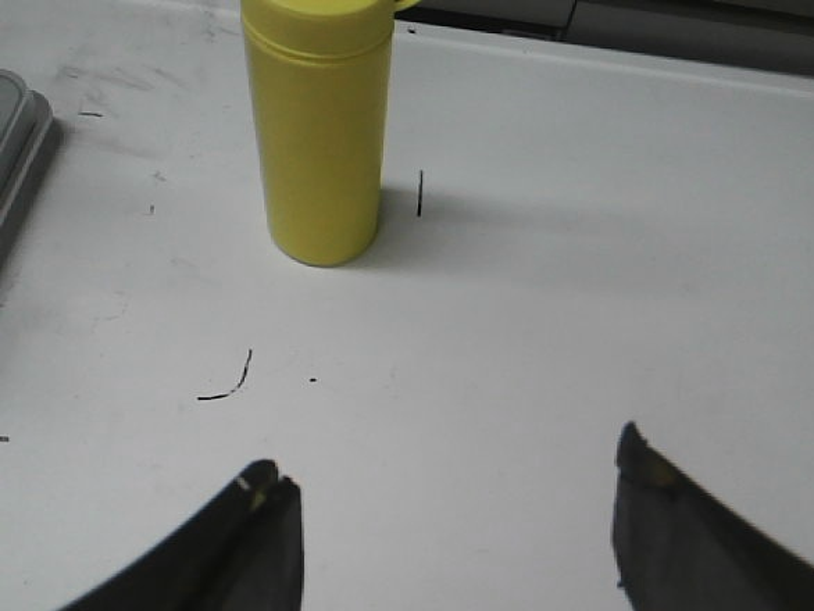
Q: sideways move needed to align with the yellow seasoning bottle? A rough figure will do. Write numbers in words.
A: five centimetres left
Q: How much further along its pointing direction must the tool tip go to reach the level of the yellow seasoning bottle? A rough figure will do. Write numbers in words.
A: nineteen centimetres
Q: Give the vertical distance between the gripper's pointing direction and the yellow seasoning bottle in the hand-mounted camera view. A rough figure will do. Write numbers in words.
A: seven centimetres up
